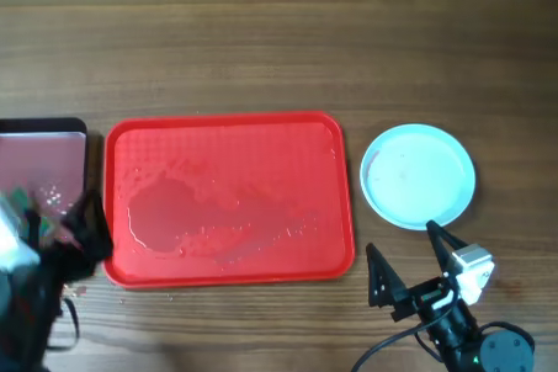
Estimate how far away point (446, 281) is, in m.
0.736
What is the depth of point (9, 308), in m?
0.496
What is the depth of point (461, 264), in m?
0.722
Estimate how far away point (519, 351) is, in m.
0.589
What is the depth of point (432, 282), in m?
0.676
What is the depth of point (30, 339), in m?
0.550
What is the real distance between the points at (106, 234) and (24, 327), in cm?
14.5
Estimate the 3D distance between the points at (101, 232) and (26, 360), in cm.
16.7
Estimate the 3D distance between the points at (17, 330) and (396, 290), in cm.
41.4
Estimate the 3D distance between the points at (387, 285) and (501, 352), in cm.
14.4
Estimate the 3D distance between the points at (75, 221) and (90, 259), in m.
0.056
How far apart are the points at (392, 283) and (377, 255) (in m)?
0.046
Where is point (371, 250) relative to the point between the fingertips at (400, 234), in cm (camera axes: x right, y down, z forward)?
-4.4, 2.0, -2.3
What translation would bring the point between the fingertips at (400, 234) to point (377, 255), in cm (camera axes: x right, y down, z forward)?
-3.9, 2.5, -3.5
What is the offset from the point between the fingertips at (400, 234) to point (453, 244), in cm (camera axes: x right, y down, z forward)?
6.4, 1.2, -1.4
